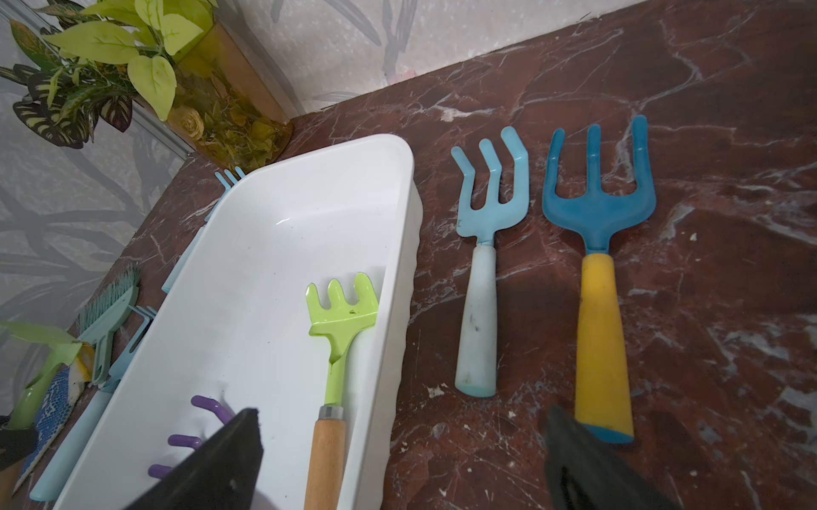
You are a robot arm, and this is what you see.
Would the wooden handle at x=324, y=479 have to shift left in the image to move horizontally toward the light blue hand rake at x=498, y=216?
no
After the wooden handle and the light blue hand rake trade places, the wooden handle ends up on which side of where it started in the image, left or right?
right
